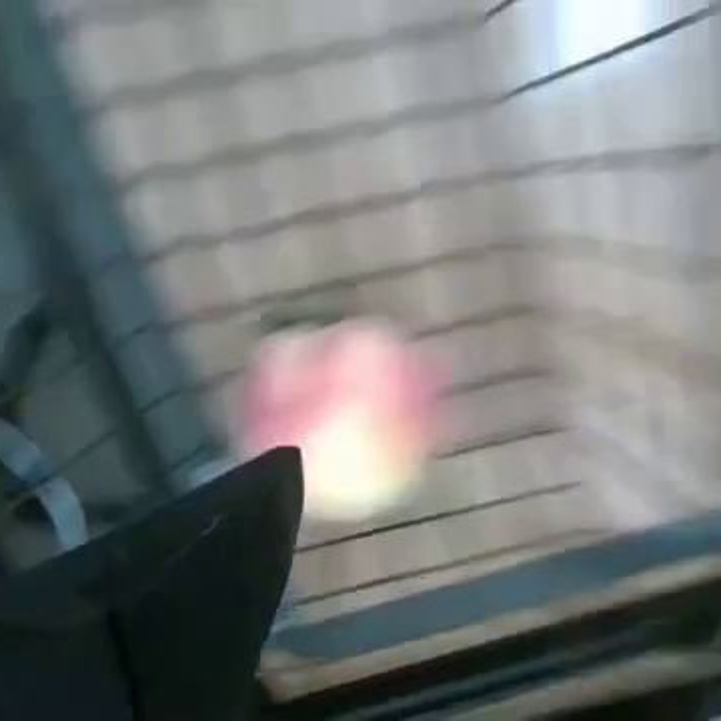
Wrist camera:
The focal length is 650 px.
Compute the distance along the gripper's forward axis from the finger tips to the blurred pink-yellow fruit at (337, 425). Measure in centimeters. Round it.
10 centimeters more.
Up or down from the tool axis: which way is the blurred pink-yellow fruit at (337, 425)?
It's down in the gripper's frame.
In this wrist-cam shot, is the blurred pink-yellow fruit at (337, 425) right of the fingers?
no
